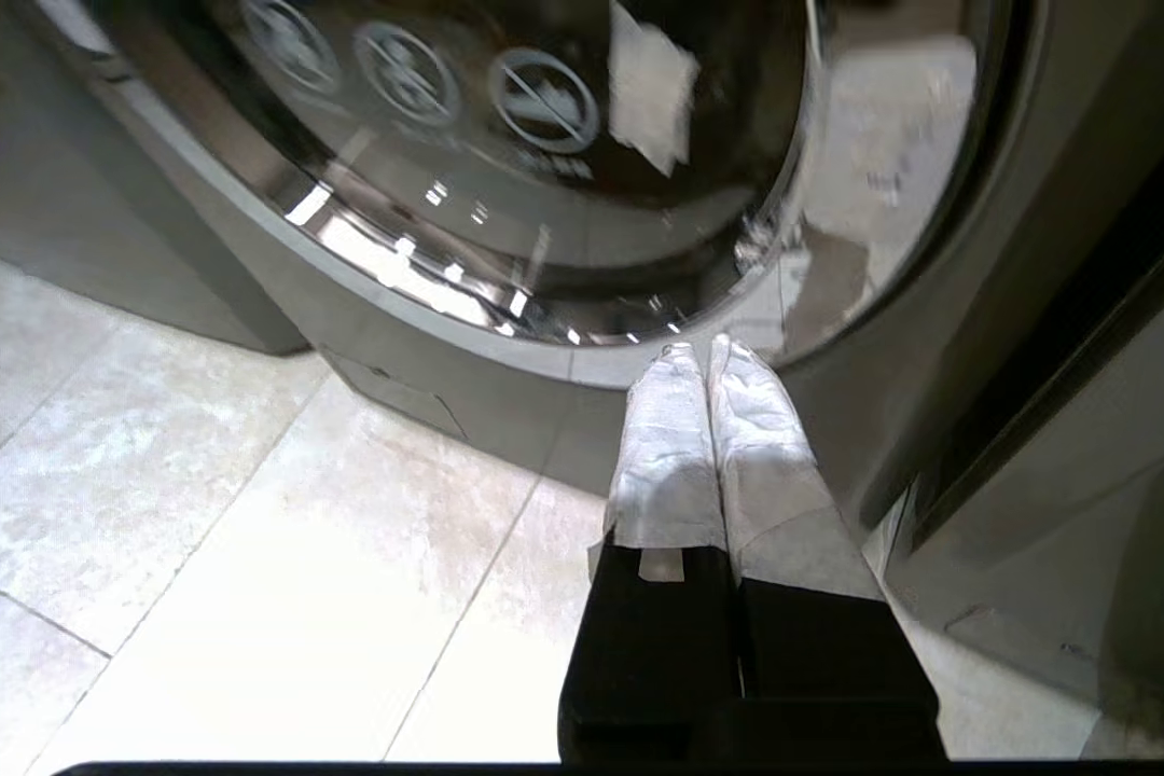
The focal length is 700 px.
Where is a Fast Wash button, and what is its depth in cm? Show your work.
Position in the image: (544, 100)
Edge pixels: (496, 61), (591, 142)
Apparent size = sqrt((591 - 496)^2 + (142 - 61)^2) = 125 px
Physical size: about 5.8 cm
Distance = focal length * physical size / apparent size = 700 * 5.8 / 125 = 32.5 cm
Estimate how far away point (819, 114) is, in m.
0.288
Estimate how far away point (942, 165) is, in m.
0.290
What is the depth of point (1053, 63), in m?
0.244
